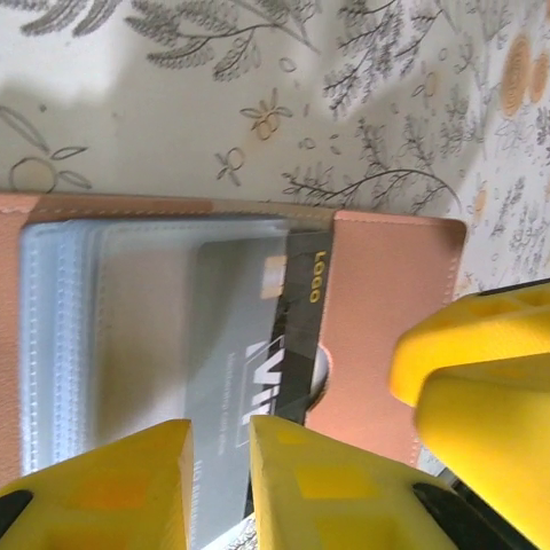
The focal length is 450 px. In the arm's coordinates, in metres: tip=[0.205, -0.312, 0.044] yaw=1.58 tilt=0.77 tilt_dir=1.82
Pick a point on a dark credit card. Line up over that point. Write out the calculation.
Dark credit card: at (296, 344)
Where the gripper would land: (181, 412)
Offset right in the image ~ 0.042 m
Offset up in the image ~ 0.005 m
Image right, in the arm's axes = (cos(yaw), sin(yaw)) = (cos(1.58), sin(1.58)) = (-0.009, 1.000)
Image up, in the arm's axes = (-sin(yaw), cos(yaw)) = (-1.000, -0.009)
Move = offset right * image right + offset up * image up = 0.042 * (-0.009, 1.000) + 0.005 * (-1.000, -0.009) = (-0.005, 0.042) m
New position = tip + move = (0.205, -0.312) + (-0.005, 0.042) = (0.200, -0.270) m
Distance to move = sqrt((-0.005)**2 + 0.042**2) = 0.042 m
Lined up already (within 0.02 m)? 0.042 >= 0.02, so no
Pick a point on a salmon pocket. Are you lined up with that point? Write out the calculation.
Salmon pocket: at (382, 287)
Where the gripper would land: (181, 412)
Offset right in the image ~ 0.086 m
Offset up in the image ~ 0.011 m
Image right, in the arm's axes = (cos(yaw), sin(yaw)) = (cos(1.58), sin(1.58)) = (-0.009, 1.000)
Image up, in the arm's axes = (-sin(yaw), cos(yaw)) = (-1.000, -0.009)
Move = offset right * image right + offset up * image up = 0.086 * (-0.009, 1.000) + 0.011 * (-1.000, -0.009) = (-0.012, 0.086) m
New position = tip + move = (0.205, -0.312) + (-0.012, 0.086) = (0.193, -0.226) m
Distance to move = sqrt((-0.012)**2 + 0.086**2) = 0.087 m
Lined up (within 0.02 m)? 0.087 >= 0.02, so no
